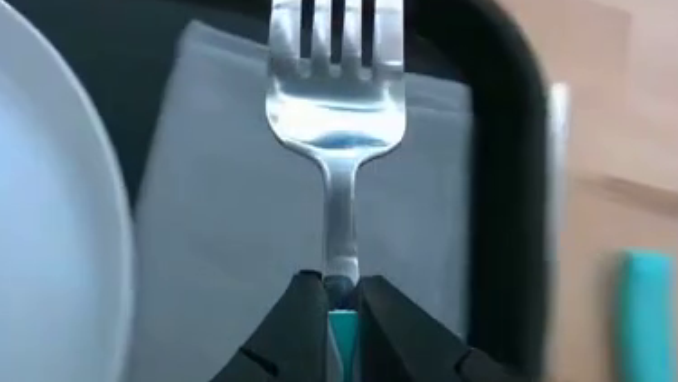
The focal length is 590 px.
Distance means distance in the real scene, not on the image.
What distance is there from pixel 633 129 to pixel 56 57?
0.24m

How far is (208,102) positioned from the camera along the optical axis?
0.23 meters

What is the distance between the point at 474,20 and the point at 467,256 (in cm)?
9.6

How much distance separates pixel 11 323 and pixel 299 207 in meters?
0.11

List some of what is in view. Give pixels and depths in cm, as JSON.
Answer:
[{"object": "fork", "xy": [337, 116], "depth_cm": 13.5}, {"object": "grey napkin", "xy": [237, 174], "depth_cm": 22.8}]

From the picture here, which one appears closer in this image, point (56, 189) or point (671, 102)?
point (56, 189)

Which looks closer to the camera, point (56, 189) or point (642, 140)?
point (56, 189)

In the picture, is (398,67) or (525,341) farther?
(525,341)

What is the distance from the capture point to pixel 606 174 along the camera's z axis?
256 millimetres

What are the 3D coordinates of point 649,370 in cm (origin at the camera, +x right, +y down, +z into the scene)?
(11.3, 6.5, 21.9)

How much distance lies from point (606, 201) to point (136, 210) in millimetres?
190

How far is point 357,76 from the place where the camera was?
13.9 centimetres

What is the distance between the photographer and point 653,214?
25.4 cm

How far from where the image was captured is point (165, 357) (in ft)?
0.66

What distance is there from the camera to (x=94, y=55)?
0.765 ft

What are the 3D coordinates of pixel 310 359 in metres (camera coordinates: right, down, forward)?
(-0.004, 0.021, 0.072)

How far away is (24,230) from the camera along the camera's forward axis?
0.20 meters

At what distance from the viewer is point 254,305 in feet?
0.70
